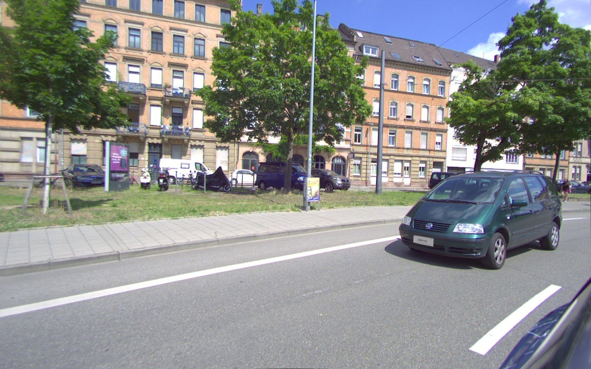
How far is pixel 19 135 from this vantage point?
2656 cm

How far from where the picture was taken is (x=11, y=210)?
8.57 meters

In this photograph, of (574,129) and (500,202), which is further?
(574,129)

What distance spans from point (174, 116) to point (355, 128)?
22.7 m

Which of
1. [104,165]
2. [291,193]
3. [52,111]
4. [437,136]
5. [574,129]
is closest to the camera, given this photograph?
[52,111]

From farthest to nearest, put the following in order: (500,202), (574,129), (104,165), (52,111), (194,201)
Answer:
(574,129)
(104,165)
(194,201)
(52,111)
(500,202)

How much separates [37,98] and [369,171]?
32.1 m

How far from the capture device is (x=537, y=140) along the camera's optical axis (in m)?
24.1

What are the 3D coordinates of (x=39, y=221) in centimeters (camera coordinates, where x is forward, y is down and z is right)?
(766, 98, -632)

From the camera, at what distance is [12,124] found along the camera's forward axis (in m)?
26.4

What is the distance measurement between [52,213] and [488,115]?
21.9 meters

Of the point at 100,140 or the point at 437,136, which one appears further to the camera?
the point at 437,136

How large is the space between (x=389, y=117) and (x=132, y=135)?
92.8 ft

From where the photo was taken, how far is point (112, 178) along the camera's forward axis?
14.8 meters

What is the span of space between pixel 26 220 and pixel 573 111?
2729cm

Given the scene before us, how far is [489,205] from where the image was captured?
5497mm

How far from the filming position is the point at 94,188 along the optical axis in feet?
51.1

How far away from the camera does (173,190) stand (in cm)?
1684

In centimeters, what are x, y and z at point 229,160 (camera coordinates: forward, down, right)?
(3174, -205, -643)

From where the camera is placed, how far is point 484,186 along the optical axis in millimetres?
7902

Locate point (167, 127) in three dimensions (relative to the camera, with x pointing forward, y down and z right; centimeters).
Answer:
(2957, -500, -1202)

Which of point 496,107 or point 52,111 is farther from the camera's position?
point 496,107

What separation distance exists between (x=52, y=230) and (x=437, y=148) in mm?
40484
